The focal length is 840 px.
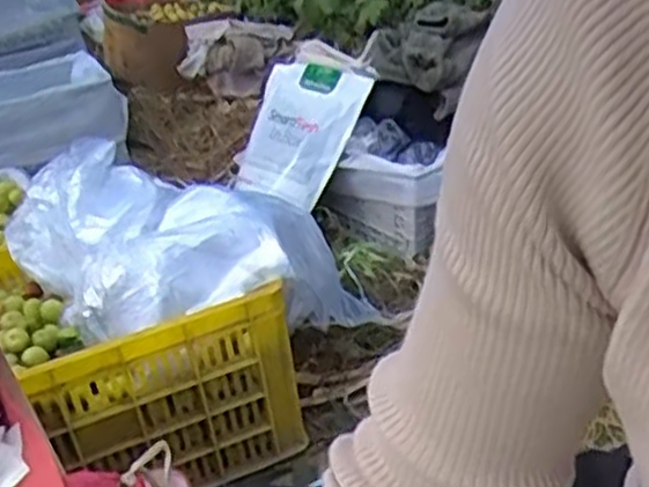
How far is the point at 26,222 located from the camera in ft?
4.245

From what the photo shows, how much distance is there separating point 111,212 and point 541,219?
106.2cm

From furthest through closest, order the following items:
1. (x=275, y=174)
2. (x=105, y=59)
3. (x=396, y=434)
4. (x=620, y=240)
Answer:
(x=105, y=59) > (x=275, y=174) > (x=396, y=434) > (x=620, y=240)

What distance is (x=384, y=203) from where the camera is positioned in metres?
1.761

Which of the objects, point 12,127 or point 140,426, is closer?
point 140,426

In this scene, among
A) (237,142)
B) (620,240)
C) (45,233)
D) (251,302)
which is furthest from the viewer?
(237,142)

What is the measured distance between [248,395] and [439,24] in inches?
38.39

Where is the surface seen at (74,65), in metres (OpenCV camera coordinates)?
(-0.672, -0.479, 2.279)

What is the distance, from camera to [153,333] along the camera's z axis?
3.439 feet

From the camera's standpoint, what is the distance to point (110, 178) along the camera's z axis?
126.5 centimetres

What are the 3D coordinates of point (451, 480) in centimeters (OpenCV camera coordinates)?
(5.0, 9.3, 32.9)

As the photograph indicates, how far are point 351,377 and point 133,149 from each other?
122.3 centimetres

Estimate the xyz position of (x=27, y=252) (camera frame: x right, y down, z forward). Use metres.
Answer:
(-0.439, 0.014, 1.250)

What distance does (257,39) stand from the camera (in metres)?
2.540

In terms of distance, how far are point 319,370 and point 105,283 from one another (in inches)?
15.26

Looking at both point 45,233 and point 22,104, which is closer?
point 45,233

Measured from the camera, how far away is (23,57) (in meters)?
2.380

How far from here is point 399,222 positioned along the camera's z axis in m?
1.766

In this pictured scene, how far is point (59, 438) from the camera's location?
1.048 meters

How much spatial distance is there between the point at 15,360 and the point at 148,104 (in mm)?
1431

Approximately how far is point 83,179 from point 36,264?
0.473 ft

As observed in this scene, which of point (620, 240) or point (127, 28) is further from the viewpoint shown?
point (127, 28)

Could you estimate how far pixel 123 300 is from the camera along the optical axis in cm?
107.2
